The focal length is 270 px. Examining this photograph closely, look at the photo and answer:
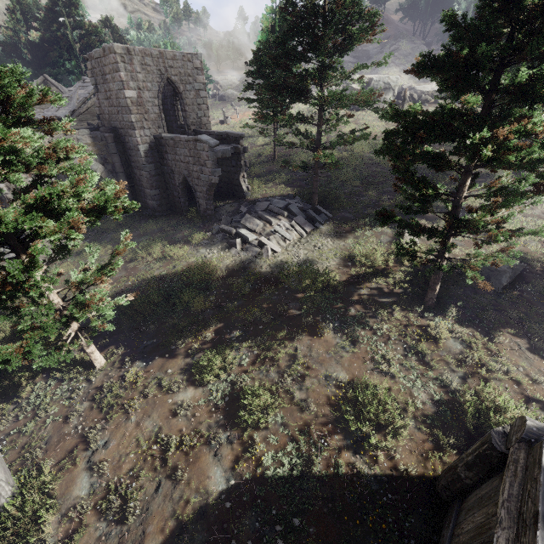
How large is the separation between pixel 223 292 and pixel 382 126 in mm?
30196

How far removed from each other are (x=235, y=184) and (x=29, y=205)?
14.3 m

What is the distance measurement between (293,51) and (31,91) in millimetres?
12317

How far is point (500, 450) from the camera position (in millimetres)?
4242

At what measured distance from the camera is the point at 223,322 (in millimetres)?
10336

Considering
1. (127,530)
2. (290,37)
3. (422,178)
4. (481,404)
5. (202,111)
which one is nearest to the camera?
(127,530)

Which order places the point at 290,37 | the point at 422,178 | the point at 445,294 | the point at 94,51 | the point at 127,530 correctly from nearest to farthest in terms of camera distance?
the point at 127,530
the point at 422,178
the point at 445,294
the point at 290,37
the point at 94,51

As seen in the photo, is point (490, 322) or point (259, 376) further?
point (490, 322)

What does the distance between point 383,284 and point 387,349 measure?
3.15m

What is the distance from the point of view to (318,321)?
9.73 metres

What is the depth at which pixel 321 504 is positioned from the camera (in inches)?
234

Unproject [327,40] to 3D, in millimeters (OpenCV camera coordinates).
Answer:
(2207, -9181, 10781)

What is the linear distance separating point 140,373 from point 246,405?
3888mm

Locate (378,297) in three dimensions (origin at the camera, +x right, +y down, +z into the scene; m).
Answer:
(4.11, 1.00, 10.48)

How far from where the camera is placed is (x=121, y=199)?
719 cm

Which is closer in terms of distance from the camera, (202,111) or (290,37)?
(290,37)

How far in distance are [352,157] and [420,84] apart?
41.7 meters

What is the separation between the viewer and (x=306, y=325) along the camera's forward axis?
9.67m

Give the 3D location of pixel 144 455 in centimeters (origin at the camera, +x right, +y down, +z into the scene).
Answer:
(-338, 485, 720)

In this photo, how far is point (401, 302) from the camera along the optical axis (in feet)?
32.7

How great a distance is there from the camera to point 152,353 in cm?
991

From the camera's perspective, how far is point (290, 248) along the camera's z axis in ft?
45.5

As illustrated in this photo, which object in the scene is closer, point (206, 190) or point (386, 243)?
point (386, 243)
